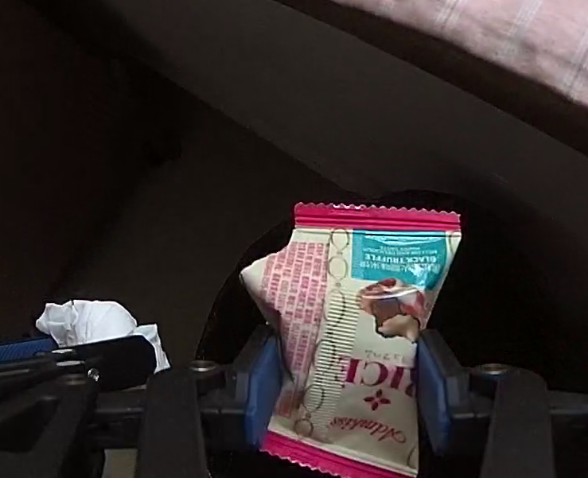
farther from camera: the point at (383, 362) or the point at (500, 403)? -> It would be the point at (383, 362).
how far is it the point at (135, 97) to the point at (301, 284) -> I'd say 82.9cm.
So how much further back is the point at (135, 97) than the point at (574, 242), then? -> Roughly 50.9cm.
